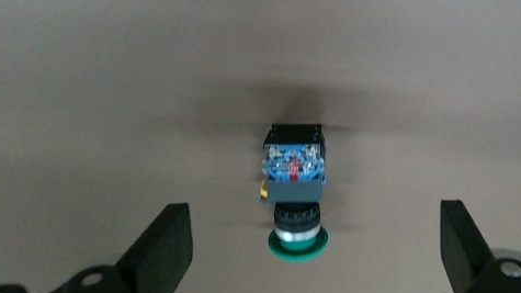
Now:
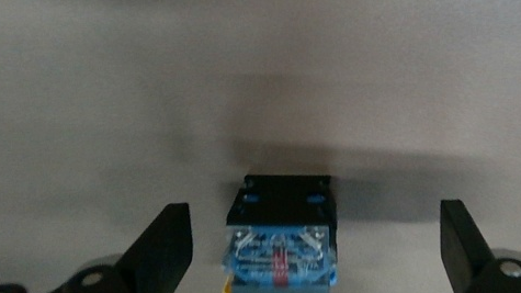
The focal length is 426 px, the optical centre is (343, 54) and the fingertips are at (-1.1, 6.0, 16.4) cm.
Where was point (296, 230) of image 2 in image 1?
[302, 146]
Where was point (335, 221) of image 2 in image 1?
[323, 144]
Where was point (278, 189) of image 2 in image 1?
[291, 129]
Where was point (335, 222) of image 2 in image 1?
[323, 145]
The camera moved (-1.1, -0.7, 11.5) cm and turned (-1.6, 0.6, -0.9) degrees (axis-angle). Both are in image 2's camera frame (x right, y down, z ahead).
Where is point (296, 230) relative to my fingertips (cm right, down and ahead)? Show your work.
Match in image 1: (302, 146)
Lens distortion: small
Corrected for the turn = (302, 146) rotated by (1.6, -0.6, 0.9) degrees = (296, 133)
Parallax in y = 133 - 230 = -97 px
Pixels from centre = 133 - 54 = 79 px
Depth = (focal length × move down - pixels from centre × move ahead) / parallax = (426 × (-0.7) - 79 × 11.5) / (-97) = (-298.2 - 908.5) / (-97) = -1206.7 / (-97) = 12.4 cm
Right of the camera = (x - centre x) × depth / focal length = (296 - 343) × 12.4 / 426 = -1.4 cm
Down from the camera = (y - centre y) × depth / focal length = (230 - 54) × 12.4 / 426 = 5.1 cm
Offset = (right, down, depth) - fingertips = (-1.4, 5.1, 12.4) - (-1.1, 6.0, 16.4) = (-0.3, -0.9, -4.0) cm
Would closing now pinch that exact spot? maybe
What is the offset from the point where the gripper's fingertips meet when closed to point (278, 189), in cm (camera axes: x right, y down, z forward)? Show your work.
Match in image 1: (291, 129)
Lens distortion: small
Corrected for the turn = (291, 129) rotated by (1.6, -0.6, 0.9) degrees = (286, 116)
Parallax in y = 116 - 189 = -73 px
Pixels from centre = 116 - 54 = 62 px
Depth = (focal length × move down - pixels from centre × move ahead) / parallax = (426 × (-0.7) - 62 × 11.5) / (-73) = (-298.2 - 713) / (-73) = -1011.2 / (-73) = 13.9 cm
Right of the camera = (x - centre x) × depth / focal length = (278 - 343) × 13.9 / 426 = -2.1 cm
Down from the camera = (y - centre y) × depth / focal length = (189 - 54) × 13.9 / 426 = 4.4 cm
Offset = (right, down, depth) - fingertips = (-2.1, 4.4, 13.9) - (-1.1, 6.0, 16.4) = (-1.0, -1.6, -2.5) cm
Would closing now pinch that exact spot? no
